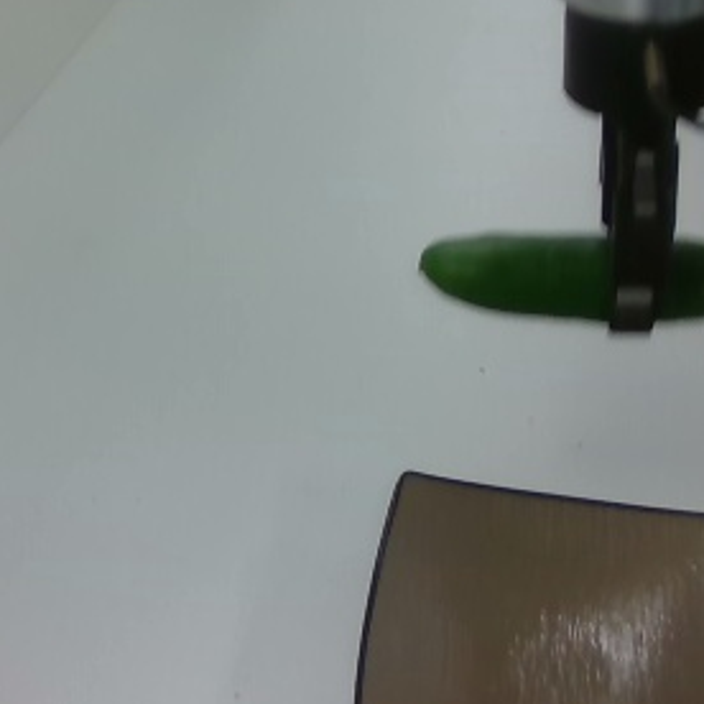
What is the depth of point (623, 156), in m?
0.736
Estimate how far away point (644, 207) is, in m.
0.719
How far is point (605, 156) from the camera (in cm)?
75.9
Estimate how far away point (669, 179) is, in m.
0.755
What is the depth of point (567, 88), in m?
0.750
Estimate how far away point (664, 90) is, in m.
0.715
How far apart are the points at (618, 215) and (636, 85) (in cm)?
6.0
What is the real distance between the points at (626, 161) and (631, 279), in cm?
6.0
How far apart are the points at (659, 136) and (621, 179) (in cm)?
2.9
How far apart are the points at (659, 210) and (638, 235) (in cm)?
1.8
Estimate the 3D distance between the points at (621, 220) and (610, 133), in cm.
7.4
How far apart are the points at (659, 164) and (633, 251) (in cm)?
4.2
